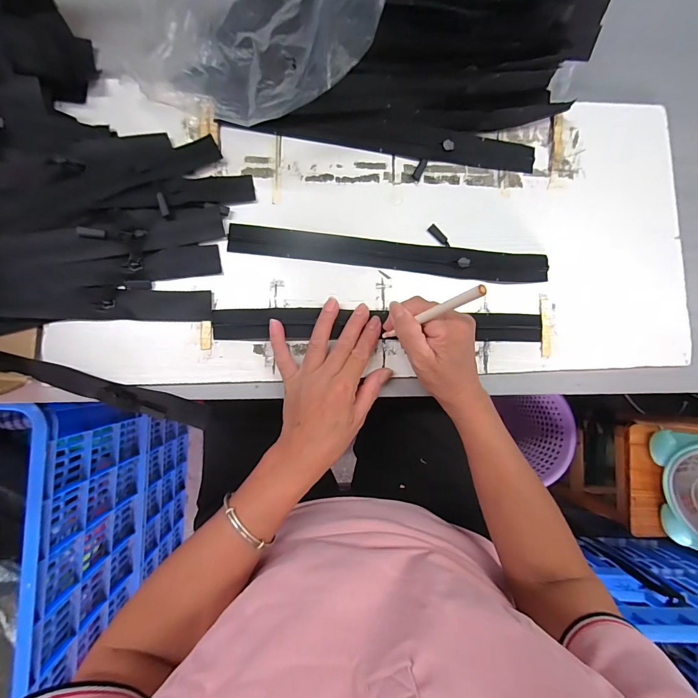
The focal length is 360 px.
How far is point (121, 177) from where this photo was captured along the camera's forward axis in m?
0.35

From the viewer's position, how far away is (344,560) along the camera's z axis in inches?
12.14

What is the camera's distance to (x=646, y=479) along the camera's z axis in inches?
28.77

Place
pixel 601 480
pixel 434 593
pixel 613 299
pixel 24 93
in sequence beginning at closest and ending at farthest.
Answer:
pixel 434 593 < pixel 24 93 < pixel 613 299 < pixel 601 480

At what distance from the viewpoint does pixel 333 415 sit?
33.1cm

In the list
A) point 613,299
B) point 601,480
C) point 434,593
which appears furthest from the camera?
point 601,480

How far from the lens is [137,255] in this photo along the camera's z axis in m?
0.35

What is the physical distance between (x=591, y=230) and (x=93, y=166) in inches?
20.61

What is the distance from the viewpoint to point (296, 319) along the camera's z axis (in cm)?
37.6

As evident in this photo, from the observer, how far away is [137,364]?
14.19 inches

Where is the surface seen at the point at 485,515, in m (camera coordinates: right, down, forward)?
(0.141, 0.172, 0.372)

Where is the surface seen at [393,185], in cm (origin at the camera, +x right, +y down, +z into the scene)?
(4.9, -18.1, 39.6)

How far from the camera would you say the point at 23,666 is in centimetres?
45.5

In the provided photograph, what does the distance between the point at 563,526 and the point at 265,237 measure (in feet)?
1.35

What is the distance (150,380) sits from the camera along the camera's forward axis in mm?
358

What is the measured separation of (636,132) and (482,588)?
52.2cm

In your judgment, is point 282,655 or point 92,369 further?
point 92,369

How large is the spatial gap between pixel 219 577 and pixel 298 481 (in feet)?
0.35

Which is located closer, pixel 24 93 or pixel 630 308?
pixel 24 93

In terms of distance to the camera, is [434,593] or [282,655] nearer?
[282,655]

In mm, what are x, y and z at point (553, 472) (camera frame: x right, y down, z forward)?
(493, 298, 866)

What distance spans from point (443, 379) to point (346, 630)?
0.20m

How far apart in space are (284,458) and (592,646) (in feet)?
0.87
